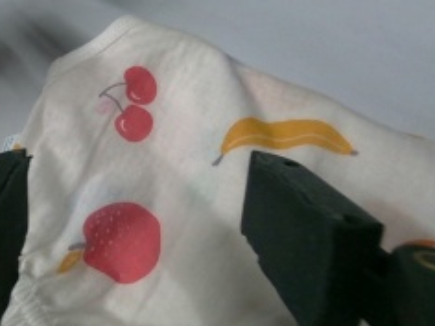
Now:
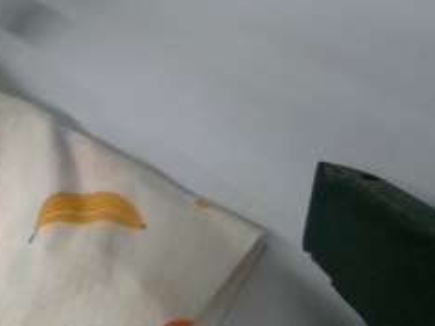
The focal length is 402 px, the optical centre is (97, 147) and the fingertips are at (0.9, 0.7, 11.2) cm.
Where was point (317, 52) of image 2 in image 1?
out of view
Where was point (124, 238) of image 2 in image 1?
[331, 163]
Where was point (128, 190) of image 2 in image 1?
[330, 118]
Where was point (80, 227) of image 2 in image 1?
[276, 151]
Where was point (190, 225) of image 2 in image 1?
[415, 152]
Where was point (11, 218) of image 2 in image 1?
[185, 143]
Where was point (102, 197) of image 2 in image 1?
[297, 125]
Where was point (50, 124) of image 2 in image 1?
[223, 55]
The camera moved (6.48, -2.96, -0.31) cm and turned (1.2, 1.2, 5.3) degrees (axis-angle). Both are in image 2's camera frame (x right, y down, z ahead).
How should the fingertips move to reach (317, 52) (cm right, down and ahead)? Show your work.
Match in image 1: out of view, so can't triangulate
Depth by eye ≈ 14.7 cm
Right of the camera = (x − centre x) × depth ÷ focal length = (317 − 97) × 14.7 ÷ 402 = 8.0 cm
Down from the camera = (y − centre y) × depth ÷ focal length = (52 − 147) × 14.7 ÷ 402 = -3.5 cm
From the fingertips = (right, down, depth) − fingertips = (8.0, -3.5, 14.7) − (0.9, 0.7, 11.2) = (7.1, -4.2, 3.5) cm
Would closing now pinch that exact spot? no
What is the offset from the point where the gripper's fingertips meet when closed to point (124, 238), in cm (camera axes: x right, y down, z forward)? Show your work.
Match in image 1: (331, 163)
Lens distortion: small
Corrected for the turn = (331, 163) rotated by (-1.2, -1.2, -5.3) degrees = (321, 150)
Disparity in x = 321 − 124 = 197 px
Pixels from centre = 321 − 97 = 224 px
Depth = (focal length × move right − pixels from centre × move ahead) ÷ disparity = (402 × 6.48 − 224 × (-0.31)) ÷ 197 = (2604.96 − (-69.44)) ÷ 197 = 2674.4 ÷ 197 = 13.6 cm
Right of the camera = (x − centre x) × depth ÷ focal length = (124 − 97) × 13.6 ÷ 402 = 0.9 cm
Down from the camera = (y − centre y) × depth ÷ focal length = (238 − 147) × 13.6 ÷ 402 = 3.1 cm
From the fingertips = (right, down, depth) − fingertips = (0.9, 3.1, 13.6) − (0.9, 0.7, 11.2) = (0.0, 2.4, 2.4) cm
Would closing now pinch that exact spot? no
